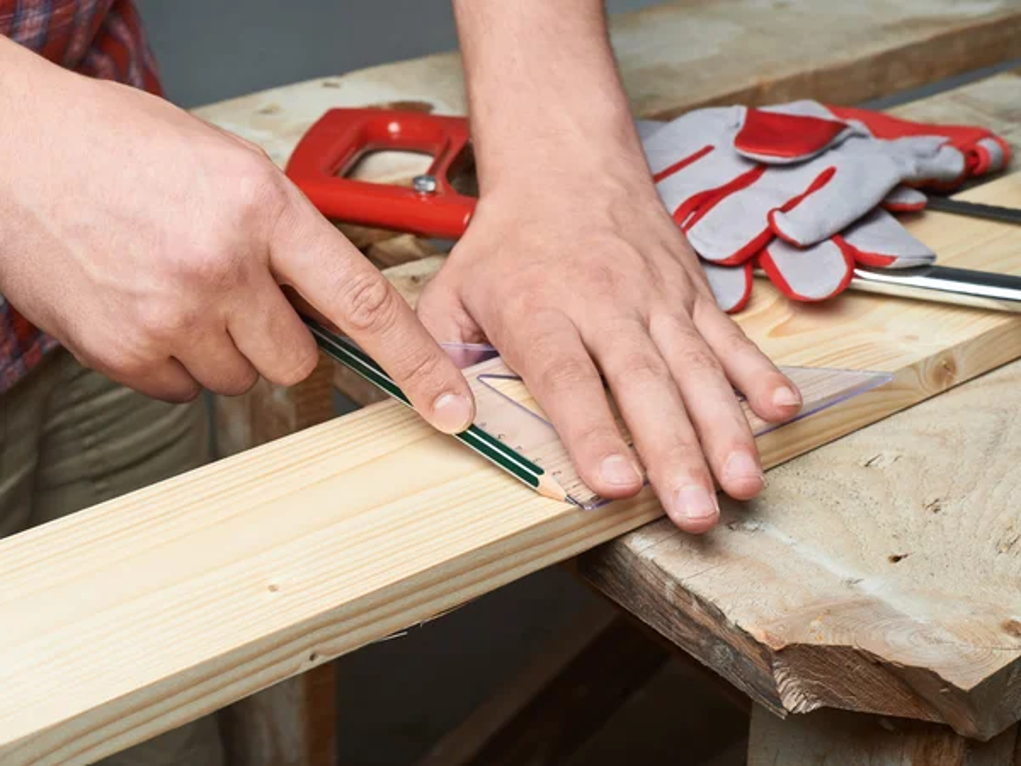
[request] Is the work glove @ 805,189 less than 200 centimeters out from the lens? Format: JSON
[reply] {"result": true}
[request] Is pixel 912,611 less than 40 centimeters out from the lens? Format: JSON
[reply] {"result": false}
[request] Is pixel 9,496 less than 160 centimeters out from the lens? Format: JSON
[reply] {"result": true}
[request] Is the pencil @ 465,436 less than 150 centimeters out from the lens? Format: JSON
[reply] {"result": true}
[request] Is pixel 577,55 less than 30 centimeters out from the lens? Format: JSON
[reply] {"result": false}
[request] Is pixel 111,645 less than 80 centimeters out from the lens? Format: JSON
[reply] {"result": true}
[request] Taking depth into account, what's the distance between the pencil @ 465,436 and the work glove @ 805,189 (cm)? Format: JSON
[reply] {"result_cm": 20.0}
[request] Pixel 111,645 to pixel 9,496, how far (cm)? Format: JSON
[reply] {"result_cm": 24.9}
